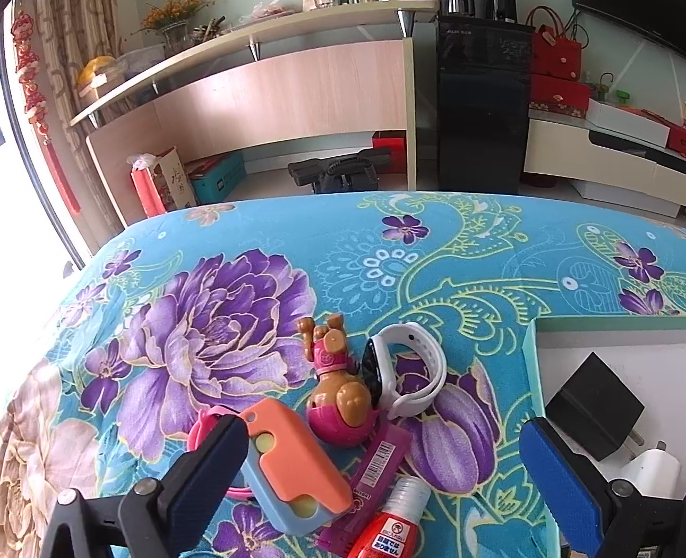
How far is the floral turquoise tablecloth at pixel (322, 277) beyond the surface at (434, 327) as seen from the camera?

0.053 m

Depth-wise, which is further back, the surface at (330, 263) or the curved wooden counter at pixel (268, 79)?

the curved wooden counter at pixel (268, 79)

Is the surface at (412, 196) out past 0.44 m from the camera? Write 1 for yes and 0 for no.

0

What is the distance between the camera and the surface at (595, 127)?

0.921 m

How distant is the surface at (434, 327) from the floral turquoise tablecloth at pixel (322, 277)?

0.103 m

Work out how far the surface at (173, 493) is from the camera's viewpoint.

0.062 m

